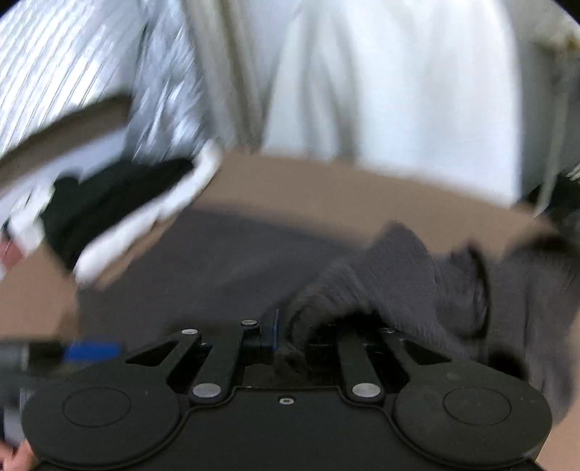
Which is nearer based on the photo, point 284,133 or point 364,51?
point 364,51

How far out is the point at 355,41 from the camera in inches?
20.72

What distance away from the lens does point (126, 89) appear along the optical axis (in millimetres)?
848

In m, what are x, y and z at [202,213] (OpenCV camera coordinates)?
(-0.164, -0.085, 0.532)

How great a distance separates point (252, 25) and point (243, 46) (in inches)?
6.07

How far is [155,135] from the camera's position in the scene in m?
1.04

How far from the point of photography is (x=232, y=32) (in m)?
0.98

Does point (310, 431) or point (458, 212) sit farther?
point (458, 212)

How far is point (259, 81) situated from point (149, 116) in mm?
561

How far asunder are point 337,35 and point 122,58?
0.87 meters

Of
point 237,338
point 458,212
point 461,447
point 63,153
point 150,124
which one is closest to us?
point 461,447

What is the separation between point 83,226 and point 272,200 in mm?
378

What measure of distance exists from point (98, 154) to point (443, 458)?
1.32 m

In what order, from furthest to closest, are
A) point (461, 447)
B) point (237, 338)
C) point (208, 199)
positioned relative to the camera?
point (208, 199) > point (237, 338) > point (461, 447)

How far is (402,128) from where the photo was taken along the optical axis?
1.910 feet

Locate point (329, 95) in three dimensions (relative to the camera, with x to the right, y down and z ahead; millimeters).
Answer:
(129, -454, 672)

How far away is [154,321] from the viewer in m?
0.34

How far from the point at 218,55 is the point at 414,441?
55.02 inches

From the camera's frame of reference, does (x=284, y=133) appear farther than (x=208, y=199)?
Yes

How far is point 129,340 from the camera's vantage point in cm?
31.5

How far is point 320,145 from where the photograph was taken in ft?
2.63

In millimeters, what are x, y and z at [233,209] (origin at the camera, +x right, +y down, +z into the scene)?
(-99, -93, 535)

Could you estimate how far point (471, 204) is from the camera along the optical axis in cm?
44.0
